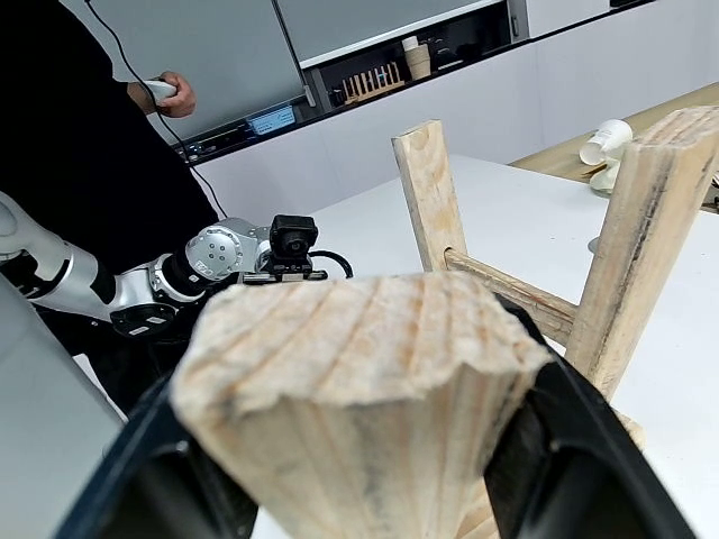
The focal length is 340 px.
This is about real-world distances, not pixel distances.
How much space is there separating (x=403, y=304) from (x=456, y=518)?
0.045m

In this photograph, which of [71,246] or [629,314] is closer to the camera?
[629,314]

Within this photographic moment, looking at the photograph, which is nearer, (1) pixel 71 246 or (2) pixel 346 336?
(2) pixel 346 336

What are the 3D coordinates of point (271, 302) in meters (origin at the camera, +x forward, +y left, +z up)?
(0.068, 0.019, -0.005)

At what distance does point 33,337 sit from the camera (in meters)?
0.241

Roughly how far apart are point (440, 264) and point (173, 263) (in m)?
0.314

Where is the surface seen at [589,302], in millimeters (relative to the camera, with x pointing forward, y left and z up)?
(150, -97, -10)

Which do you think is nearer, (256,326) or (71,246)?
(256,326)

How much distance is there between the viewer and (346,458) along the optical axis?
0.197 ft

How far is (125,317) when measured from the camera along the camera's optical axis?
1.328 ft

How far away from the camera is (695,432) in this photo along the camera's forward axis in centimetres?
23.9

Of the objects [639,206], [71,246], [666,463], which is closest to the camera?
[639,206]

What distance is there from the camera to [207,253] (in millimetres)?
388

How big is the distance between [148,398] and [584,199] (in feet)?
2.221

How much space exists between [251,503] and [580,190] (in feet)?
2.333

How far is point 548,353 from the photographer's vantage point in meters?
0.065

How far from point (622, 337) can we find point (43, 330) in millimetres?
371

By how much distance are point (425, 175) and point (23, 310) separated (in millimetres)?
311

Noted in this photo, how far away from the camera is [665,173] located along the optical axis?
4.27 inches

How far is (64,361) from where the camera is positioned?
260mm

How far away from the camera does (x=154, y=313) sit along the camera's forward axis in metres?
0.416

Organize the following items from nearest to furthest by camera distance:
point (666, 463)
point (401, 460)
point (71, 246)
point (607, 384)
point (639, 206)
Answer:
point (401, 460) < point (639, 206) < point (607, 384) < point (666, 463) < point (71, 246)

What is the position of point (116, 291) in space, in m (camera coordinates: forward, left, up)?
(0.399, 0.294, -0.014)
